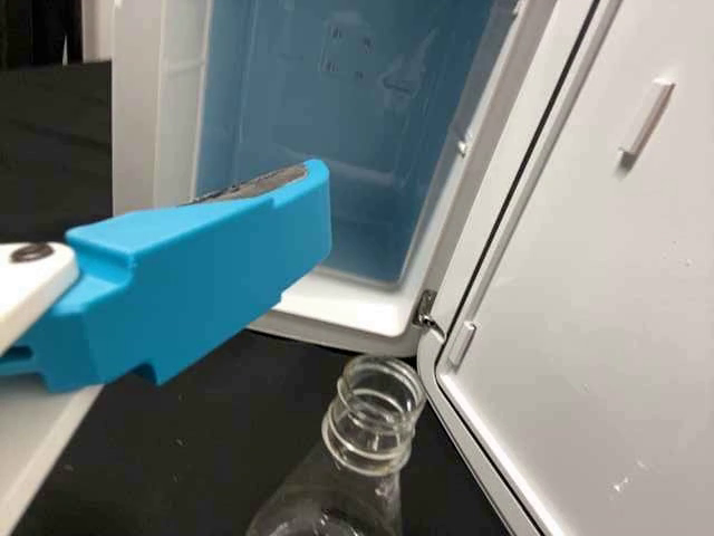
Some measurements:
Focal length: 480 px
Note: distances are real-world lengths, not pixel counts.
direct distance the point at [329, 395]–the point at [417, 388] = 178 millimeters.
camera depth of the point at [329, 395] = 371 millimeters.
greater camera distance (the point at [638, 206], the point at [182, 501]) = The point at [182, 501].
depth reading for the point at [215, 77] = 417 millimeters.
